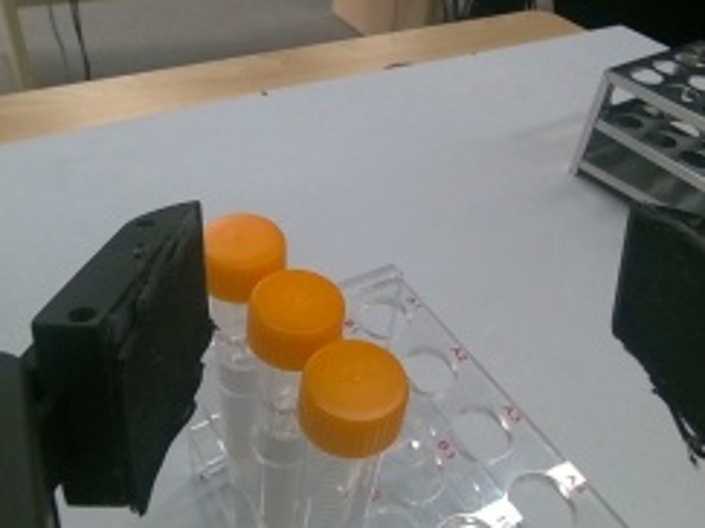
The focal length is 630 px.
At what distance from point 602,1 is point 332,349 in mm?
1490

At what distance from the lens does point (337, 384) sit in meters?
0.119

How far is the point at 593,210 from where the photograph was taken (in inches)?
15.04

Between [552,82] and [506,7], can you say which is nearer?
[552,82]

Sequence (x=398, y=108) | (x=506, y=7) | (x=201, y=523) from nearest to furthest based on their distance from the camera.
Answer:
(x=201, y=523)
(x=398, y=108)
(x=506, y=7)

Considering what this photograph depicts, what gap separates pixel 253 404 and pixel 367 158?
0.263 metres

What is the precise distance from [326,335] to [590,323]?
0.217 meters

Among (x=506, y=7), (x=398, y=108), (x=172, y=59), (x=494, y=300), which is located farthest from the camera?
(x=172, y=59)

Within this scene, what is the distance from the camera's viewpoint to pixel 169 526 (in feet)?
0.710

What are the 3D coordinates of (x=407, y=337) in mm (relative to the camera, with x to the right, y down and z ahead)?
(17, 23, 199)

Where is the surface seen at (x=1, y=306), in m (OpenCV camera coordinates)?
(-0.157, 0.019, 0.280)

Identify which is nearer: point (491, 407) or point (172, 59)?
point (491, 407)

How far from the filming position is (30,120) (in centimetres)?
42.6

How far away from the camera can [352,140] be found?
0.412 meters

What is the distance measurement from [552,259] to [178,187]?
21.3 cm

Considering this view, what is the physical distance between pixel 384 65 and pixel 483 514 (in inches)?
17.99

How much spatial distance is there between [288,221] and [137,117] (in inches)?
5.63

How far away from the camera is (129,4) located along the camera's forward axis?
7.388 feet

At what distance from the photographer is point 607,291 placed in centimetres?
32.8

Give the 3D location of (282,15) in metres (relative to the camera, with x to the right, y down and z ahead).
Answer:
(-0.259, -0.925, 2.304)

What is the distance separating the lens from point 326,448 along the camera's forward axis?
120mm

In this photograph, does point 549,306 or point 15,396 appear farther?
point 549,306

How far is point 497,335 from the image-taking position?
0.977 feet
